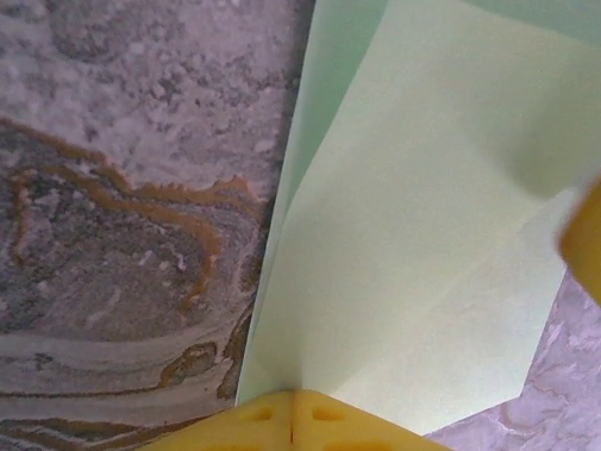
Q1. Determine the distance from the surface at (532,99) to the surface at (576,175). A rough figure will do.
A1. ~3cm

Q2. Tell me the distance from the camera to the surface at (340,334). A rough figure will do.
A2. ~9cm

Q3. Taking 30cm as the threshold, is the surface at (439,394) beyond it from the camera? Write 1 for yes and 0 for no.
A3. 0

Q4. which one closer to camera, the surface at (518,95) or the surface at (576,175)?
A4. the surface at (518,95)

Q5. If you measured straight from the surface at (292,164) to the surface at (439,394) with a ruler, what would you get? A rough figure will do.
A5. ~9cm

Q6. Determine whether the surface at (292,164) is positioned at a distance of less than 10cm from the camera. Write 1 for yes and 0 for no.
A6. 1

Q7. From where this photo was taken, how far away is the surface at (532,99)? A rough figure will do.
A7. ~9cm

